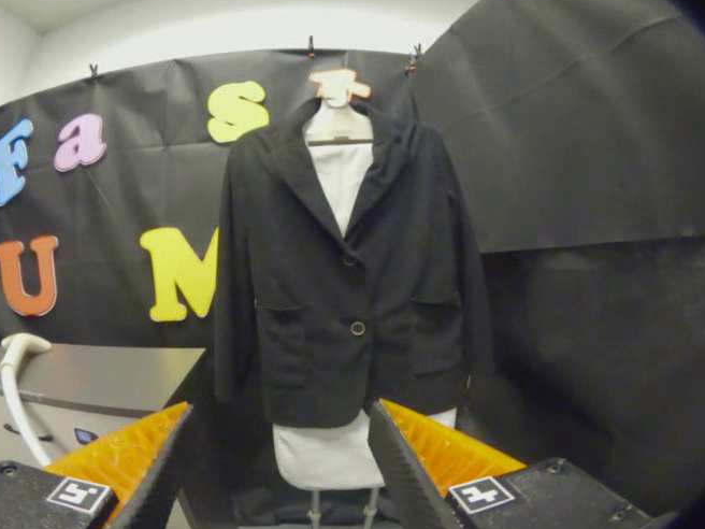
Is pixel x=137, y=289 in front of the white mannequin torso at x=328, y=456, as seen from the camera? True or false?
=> False
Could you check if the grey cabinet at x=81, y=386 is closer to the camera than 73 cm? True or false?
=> True
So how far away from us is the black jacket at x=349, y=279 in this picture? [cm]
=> 53.8 cm
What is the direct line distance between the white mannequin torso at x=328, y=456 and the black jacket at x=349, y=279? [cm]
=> 34.8 cm
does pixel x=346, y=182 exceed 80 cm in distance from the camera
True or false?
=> False
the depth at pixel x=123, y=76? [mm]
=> 839 mm
